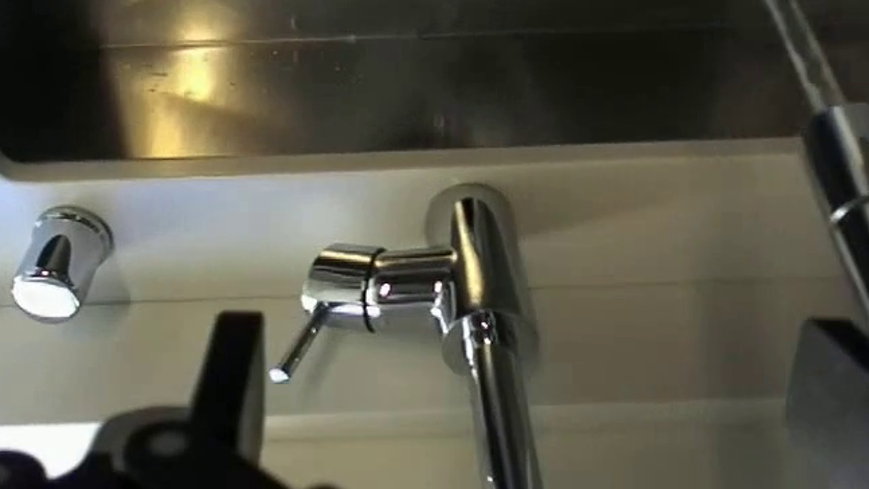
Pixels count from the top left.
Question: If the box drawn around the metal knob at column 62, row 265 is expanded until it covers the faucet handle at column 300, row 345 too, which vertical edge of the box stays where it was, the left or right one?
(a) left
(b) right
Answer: (a) left

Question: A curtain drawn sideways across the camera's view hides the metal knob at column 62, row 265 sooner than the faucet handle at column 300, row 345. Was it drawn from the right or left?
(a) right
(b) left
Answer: (b) left

